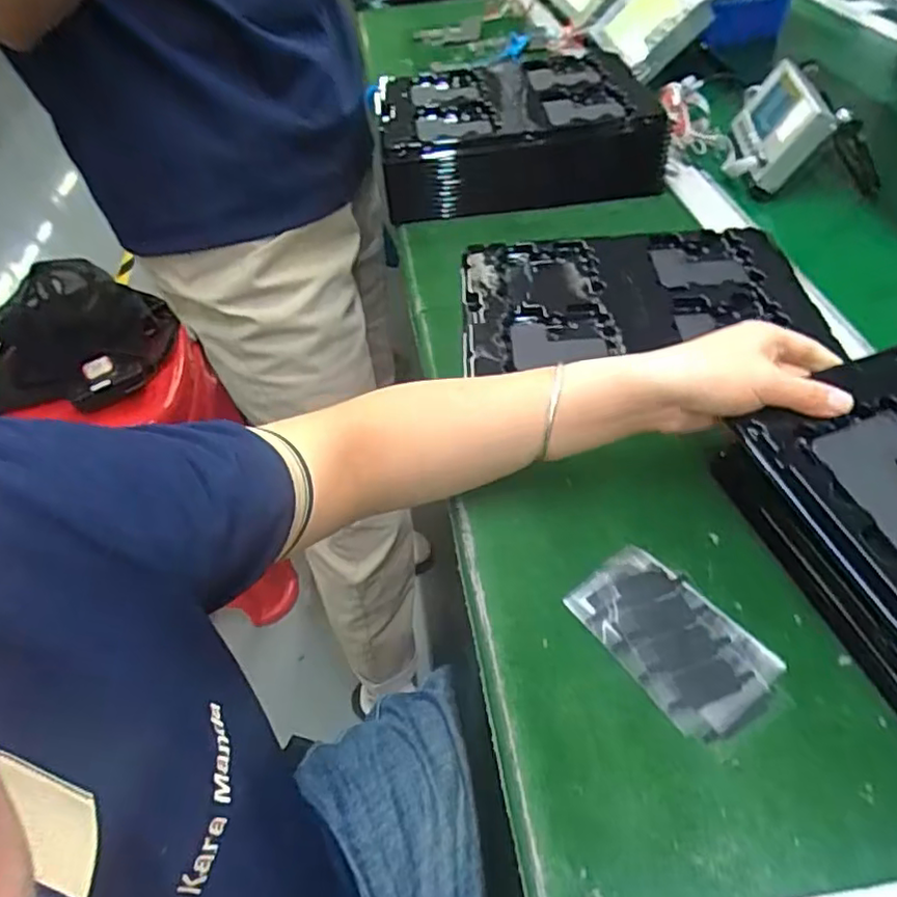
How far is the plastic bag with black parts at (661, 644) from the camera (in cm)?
37.0
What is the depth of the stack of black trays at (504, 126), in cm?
79.1
